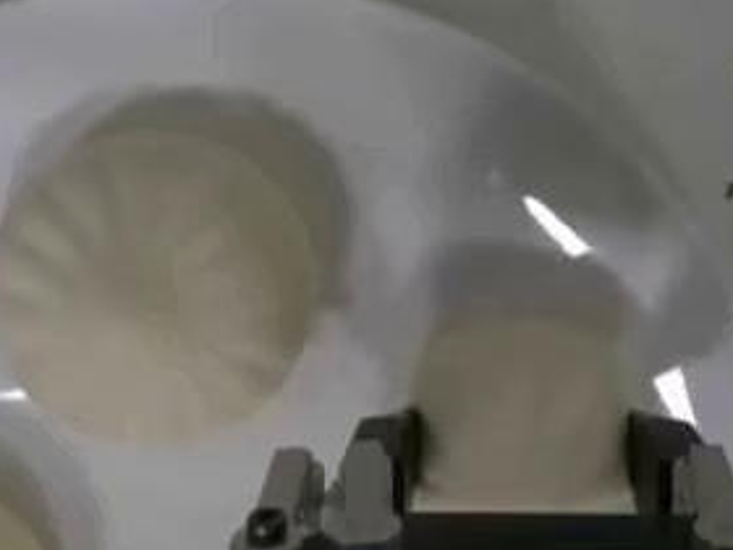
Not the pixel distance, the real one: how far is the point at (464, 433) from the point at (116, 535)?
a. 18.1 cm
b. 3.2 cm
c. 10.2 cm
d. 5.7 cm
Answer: c.
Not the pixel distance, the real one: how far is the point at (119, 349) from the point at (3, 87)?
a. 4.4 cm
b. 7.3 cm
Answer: b.
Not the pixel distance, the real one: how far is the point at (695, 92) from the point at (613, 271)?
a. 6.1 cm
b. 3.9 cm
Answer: a.
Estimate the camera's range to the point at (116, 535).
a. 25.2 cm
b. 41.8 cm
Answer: a.
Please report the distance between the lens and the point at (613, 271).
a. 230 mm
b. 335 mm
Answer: a.
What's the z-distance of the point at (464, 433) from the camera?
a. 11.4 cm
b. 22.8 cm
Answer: b.
